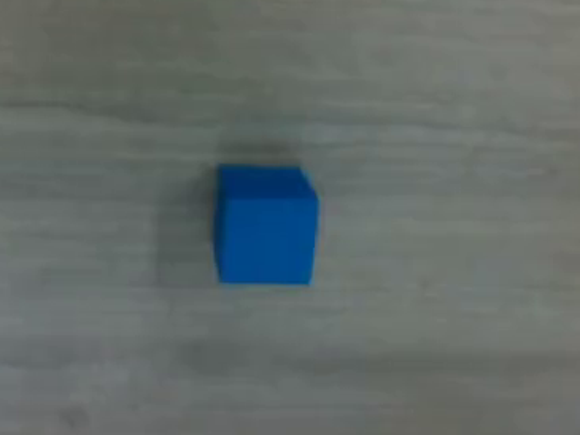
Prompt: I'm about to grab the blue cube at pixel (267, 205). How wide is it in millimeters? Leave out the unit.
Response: 28

